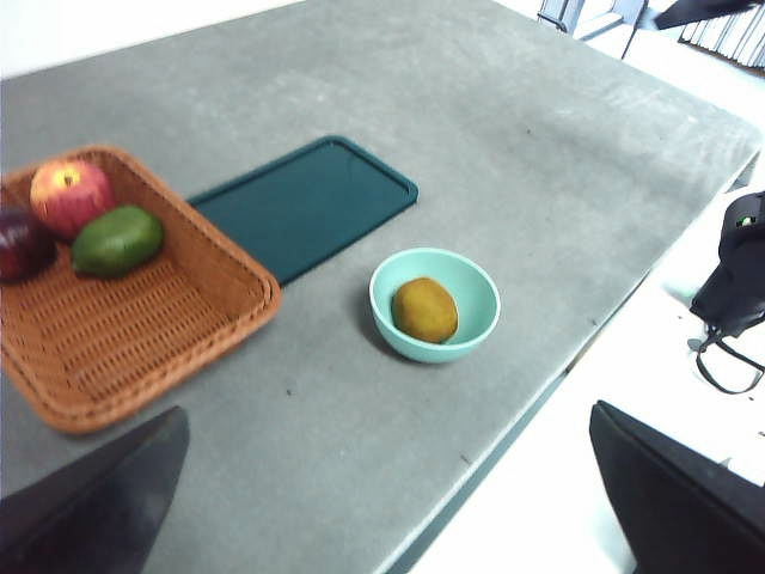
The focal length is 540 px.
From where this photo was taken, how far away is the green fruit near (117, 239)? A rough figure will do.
0.49 m.
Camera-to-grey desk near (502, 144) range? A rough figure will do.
0.78 m.
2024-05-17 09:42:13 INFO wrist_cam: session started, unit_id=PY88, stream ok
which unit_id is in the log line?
PY88
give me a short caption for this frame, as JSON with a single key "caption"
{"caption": "A gray table with a basket of produce, a dark flat tray and a bowl, seen from between two gripper fingers"}
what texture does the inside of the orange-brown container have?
a woven, wicker-like texture
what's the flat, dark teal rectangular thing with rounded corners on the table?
It looks like a shallow tray.
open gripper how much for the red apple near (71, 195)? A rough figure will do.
0.07 m.
